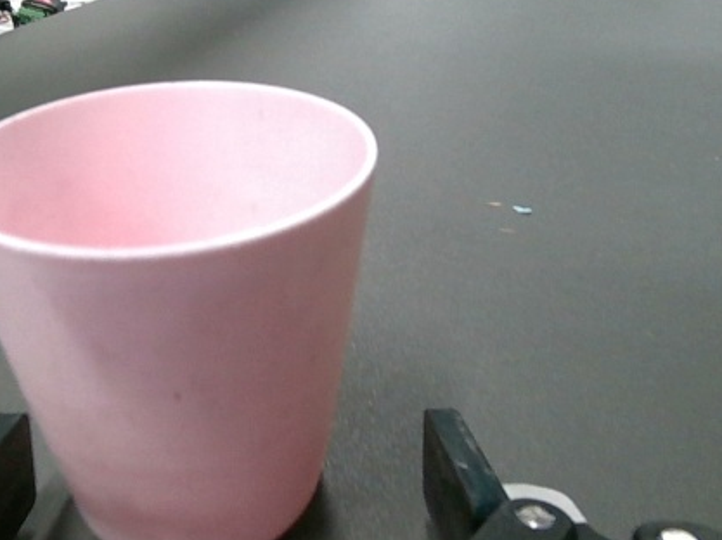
will need to grip the pink cup, how wide is it
Use mm. Tell me briefly.
Approximately 65 millimeters.
camera to the pink cup distance pls
Use mm. Tell me briefly.
About 99 millimeters.
How big is the pink cup along its longest side, in mm? Tell me briefly.
Estimated 99 millimeters.
